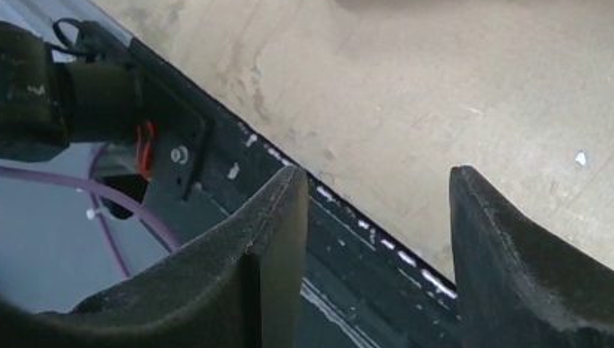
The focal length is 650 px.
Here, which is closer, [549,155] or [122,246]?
[549,155]

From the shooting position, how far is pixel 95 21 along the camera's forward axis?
0.590 meters

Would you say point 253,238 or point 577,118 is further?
point 577,118

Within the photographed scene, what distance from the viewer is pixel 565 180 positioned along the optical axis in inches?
11.95

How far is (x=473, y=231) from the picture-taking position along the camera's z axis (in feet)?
0.348

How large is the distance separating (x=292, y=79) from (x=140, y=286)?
0.352m

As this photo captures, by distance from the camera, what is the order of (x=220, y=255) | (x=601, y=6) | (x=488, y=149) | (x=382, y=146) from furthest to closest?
(x=382, y=146) > (x=488, y=149) > (x=601, y=6) > (x=220, y=255)

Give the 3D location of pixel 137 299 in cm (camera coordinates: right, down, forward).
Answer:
(-1.9, 1.4, 7.7)

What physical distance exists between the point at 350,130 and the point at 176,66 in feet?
0.606

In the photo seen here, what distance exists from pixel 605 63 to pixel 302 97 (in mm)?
198

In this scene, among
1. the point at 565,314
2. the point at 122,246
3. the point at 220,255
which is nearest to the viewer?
the point at 565,314

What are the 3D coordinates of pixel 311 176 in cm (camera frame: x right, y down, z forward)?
(0.4, 0.1, 42.4)

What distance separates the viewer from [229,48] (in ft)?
1.543

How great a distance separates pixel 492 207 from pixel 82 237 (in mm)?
565

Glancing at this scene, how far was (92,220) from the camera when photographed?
604 mm

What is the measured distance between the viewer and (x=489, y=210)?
10.9 cm

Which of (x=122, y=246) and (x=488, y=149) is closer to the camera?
(x=488, y=149)

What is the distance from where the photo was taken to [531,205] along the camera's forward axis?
318 mm

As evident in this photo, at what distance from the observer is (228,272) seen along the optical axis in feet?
0.288

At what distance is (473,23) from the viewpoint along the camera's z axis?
0.330m

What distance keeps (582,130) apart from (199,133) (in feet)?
0.928

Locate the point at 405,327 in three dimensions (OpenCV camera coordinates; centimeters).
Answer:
(5.7, 8.8, 37.6)

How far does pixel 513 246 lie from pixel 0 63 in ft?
1.385
